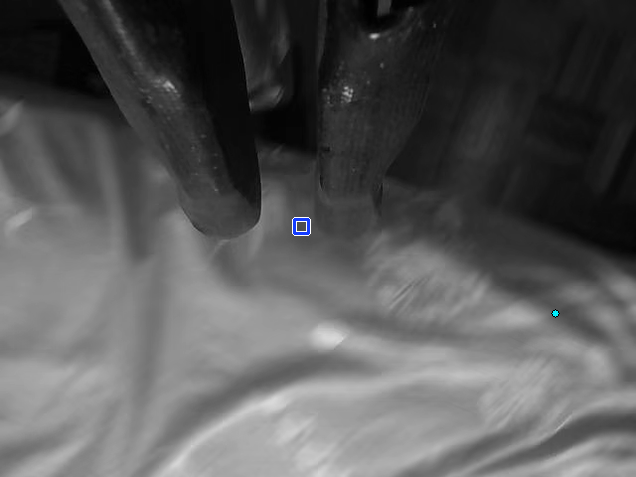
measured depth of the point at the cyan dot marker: 29.2 centimeters
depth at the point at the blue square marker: 28.1 centimeters
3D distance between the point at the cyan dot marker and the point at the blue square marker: 19.5 centimeters
